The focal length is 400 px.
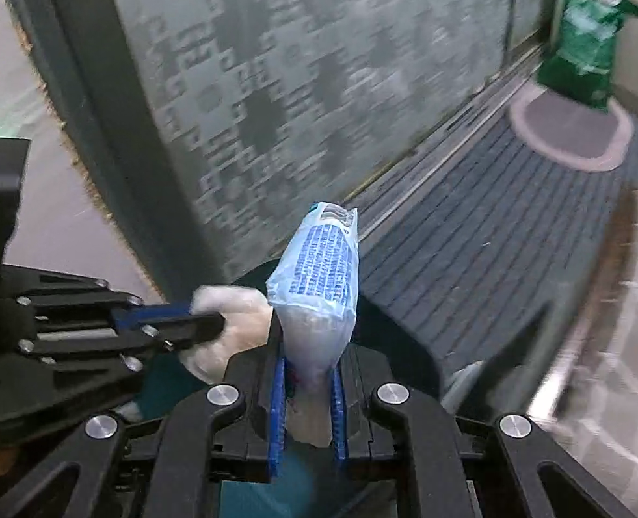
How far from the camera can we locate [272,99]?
0.41 meters

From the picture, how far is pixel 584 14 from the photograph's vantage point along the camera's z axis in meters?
0.86

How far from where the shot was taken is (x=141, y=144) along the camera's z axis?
31.6 cm

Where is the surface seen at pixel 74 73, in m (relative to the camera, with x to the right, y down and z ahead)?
(-0.177, -0.129, 0.225)

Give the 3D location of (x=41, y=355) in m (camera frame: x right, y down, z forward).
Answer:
(-0.113, 0.044, 0.133)

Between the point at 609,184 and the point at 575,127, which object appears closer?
the point at 609,184

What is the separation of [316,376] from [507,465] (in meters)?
0.05

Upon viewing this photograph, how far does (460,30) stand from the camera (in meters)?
0.63

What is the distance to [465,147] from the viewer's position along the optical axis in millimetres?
892

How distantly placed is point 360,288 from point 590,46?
1057 mm

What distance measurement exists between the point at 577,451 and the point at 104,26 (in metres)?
0.37

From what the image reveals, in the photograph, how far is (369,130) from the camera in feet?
1.93

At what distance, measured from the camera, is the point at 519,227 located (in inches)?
29.83

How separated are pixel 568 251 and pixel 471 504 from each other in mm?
819

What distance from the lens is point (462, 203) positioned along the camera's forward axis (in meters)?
0.81

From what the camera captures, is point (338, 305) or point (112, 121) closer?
point (338, 305)

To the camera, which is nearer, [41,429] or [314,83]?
[41,429]

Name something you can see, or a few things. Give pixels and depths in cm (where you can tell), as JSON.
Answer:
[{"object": "bin", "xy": [399, 348], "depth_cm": 35.7}, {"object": "frosted glass door", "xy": [308, 3]}, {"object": "tissue", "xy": [230, 328], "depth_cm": 22.0}]
